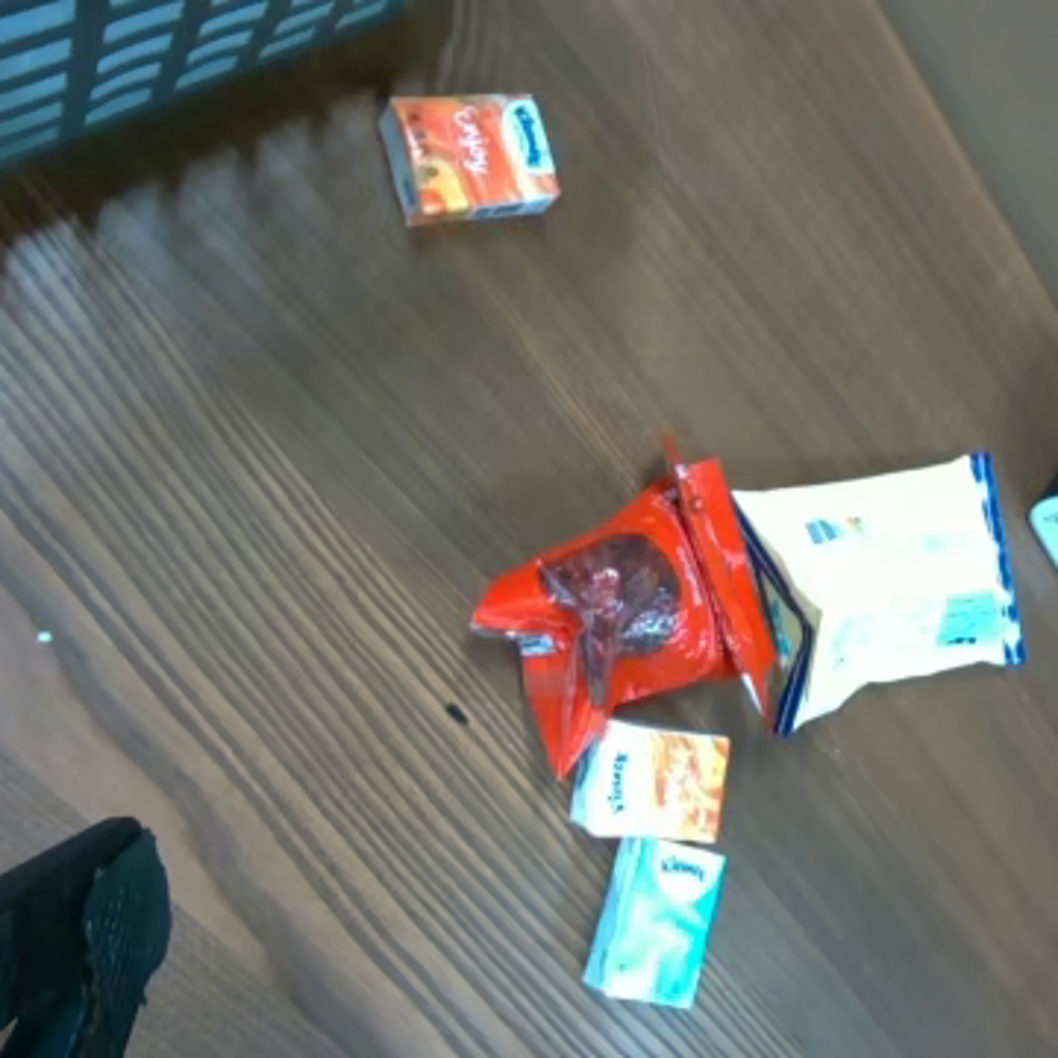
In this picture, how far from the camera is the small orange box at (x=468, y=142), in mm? roughly 437 millimetres
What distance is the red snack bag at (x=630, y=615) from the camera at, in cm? roughly 44 centimetres
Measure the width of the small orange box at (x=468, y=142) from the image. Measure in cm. roughly 7 centimetres
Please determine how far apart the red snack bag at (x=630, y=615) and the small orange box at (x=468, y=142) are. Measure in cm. roughly 23 centimetres
